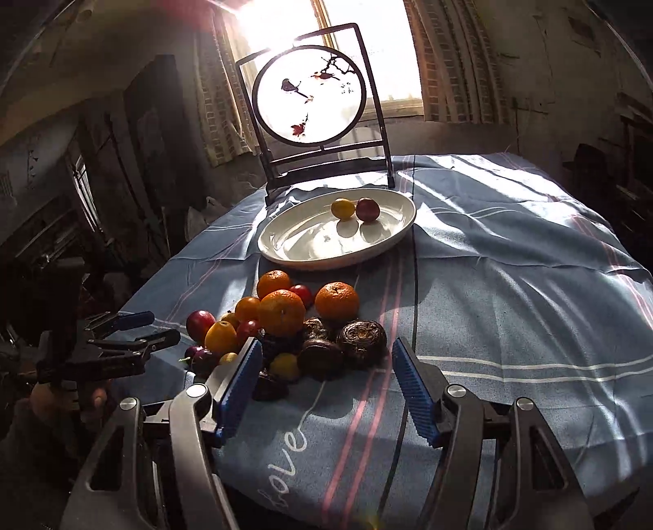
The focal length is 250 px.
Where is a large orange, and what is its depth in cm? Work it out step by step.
Position in the image: (282, 312)
Edge pixels: (258, 313), (305, 313)
Span in pixels = 305 − 258 = 47 px
True span ≈ 4.2 cm
Depth = focal length × true span / span in pixels = 250 × 4.2 / 47 = 22.3 cm
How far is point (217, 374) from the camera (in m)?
0.089
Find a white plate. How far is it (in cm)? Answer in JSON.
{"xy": [305, 238], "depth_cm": 42.3}
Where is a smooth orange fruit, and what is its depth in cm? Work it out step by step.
Position in the image: (336, 301)
Edge pixels: (315, 298), (359, 304)
Span in pixels = √((359 − 315)² + (304 − 298)²) = 44 px
True span ≈ 4.4 cm
Depth = focal length × true span / span in pixels = 250 × 4.4 / 44 = 25.0 cm
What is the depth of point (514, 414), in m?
0.058
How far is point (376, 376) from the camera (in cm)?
19.1
